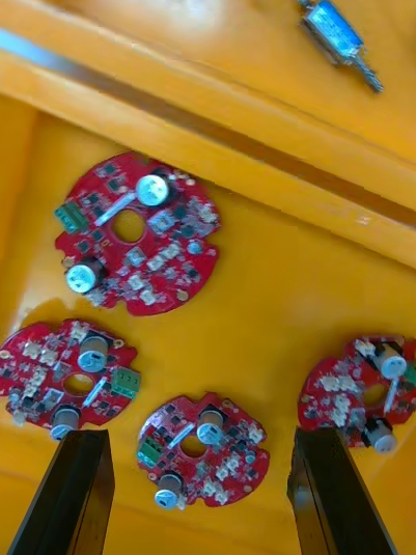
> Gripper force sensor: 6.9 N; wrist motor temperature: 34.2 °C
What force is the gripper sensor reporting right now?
The gripper force sensor reads 6.9 N.
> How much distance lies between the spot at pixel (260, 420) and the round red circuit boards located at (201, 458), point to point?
4.9 centimetres
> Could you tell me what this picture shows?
Four round red circuit boards lie on a yellow-orange surface, with two dark gripper fingers at the bottom and a small blue and silver part near the top.
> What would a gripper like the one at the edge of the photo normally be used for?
Grasping and holding objects
